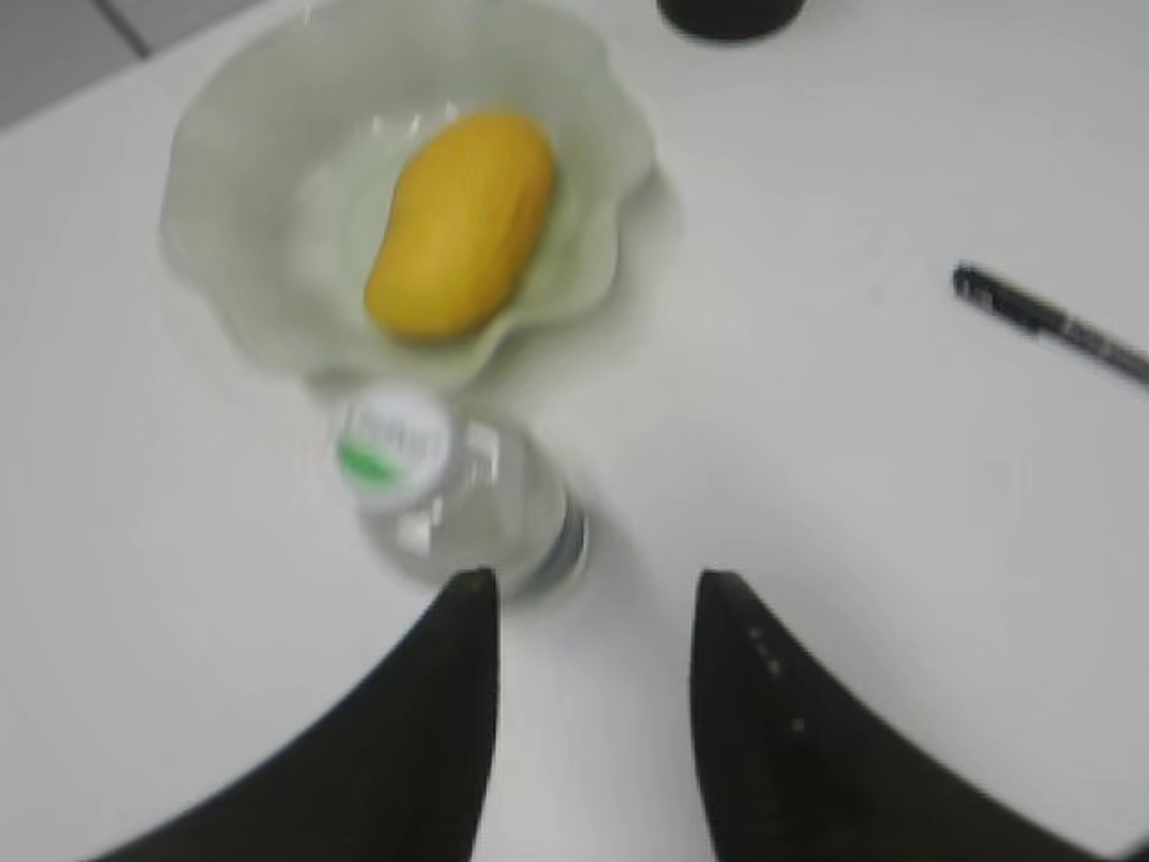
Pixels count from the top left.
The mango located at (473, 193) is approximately 6.1cm in width.
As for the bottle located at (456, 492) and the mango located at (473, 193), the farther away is the mango.
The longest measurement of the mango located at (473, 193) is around 10.1cm.
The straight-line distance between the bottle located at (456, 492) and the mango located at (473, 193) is 17.6cm.
